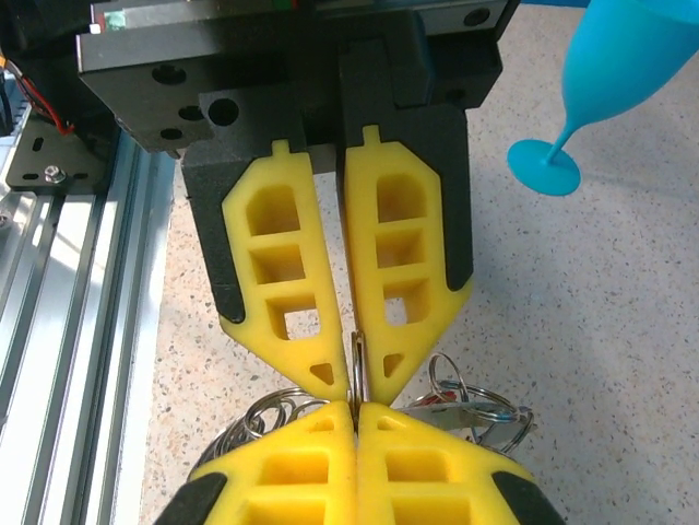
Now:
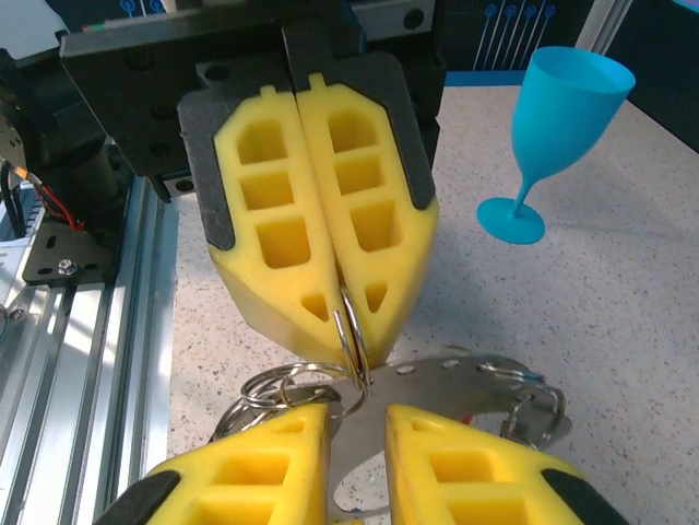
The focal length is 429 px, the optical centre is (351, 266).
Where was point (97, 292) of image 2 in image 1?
[87, 205]
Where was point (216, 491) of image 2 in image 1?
on the gripper
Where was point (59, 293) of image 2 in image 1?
[46, 202]
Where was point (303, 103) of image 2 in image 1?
moved
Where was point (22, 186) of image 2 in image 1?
[6, 76]
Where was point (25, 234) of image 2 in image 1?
[11, 132]
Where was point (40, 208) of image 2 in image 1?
[28, 103]
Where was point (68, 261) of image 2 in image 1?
[55, 168]
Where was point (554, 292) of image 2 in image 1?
[579, 252]
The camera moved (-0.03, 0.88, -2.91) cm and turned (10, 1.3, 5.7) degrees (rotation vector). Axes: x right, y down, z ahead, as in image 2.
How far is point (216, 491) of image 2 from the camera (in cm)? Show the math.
Same point in image 1: it moves with the camera, so can't triangulate
Depth: about 5.9 cm
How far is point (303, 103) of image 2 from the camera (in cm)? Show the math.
Same point in image 1: it moved, so can't triangulate
Depth: about 9.9 cm
